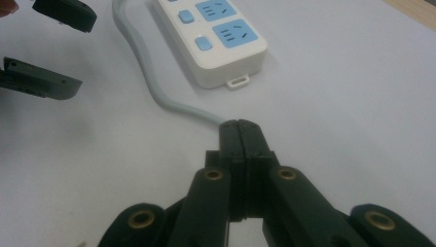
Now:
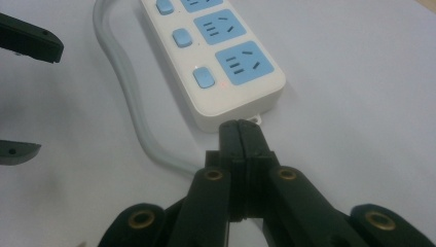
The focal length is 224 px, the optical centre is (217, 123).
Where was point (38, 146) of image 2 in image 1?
[80, 83]
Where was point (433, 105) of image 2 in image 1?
[387, 70]
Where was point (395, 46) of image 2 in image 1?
[359, 29]
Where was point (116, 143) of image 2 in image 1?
[133, 96]
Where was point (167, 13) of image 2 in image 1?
[174, 1]
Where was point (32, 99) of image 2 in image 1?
[64, 66]
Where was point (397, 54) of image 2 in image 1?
[360, 34]
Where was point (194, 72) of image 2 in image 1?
[196, 40]
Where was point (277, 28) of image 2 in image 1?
[262, 16]
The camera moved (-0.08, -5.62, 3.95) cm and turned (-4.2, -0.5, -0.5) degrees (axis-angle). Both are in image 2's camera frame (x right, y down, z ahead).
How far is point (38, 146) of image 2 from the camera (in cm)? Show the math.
In image 1: (80, 83)
Lens distortion: small
With the camera's turn undone = (80, 83) rotated by (4.2, 0.5, 0.5) degrees = (81, 65)
Shift in y = 65 - 146 = -81 px
Pixels from centre = 65 - 123 = -58 px
Depth = (focal length × move down - pixels from centre × move ahead) / shift = (224 × (-5.62) - (-58) × 3.95) / (-81) = (-1258.88 - (-229.1)) / (-81) = -1029.78 / (-81) = 12.7 cm
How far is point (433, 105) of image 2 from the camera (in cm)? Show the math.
In image 1: (387, 70)
Lens distortion: small
With the camera's turn undone = (387, 70) rotated by (4.2, 0.5, 0.5) degrees = (394, 53)
Shift in y = 53 - 105 = -52 px
Pixels from centre = 53 - 123 = -70 px
Depth = (focal length × move down - pixels from centre × move ahead) / shift = (224 × (-5.62) - (-70) × 3.95) / (-52) = (-1258.88 - (-276.5)) / (-52) = -982.38 / (-52) = 18.9 cm
